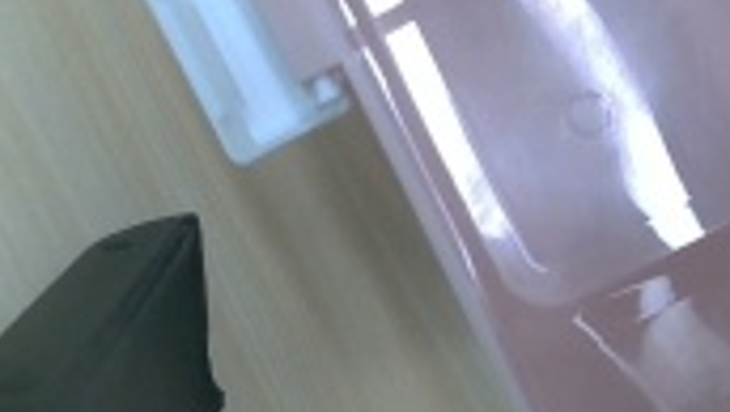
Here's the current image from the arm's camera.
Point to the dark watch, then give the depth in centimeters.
I can't find the dark watch in this picture.

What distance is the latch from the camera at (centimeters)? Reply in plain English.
From the look of it, the latch is 18.1 centimetres from the camera.

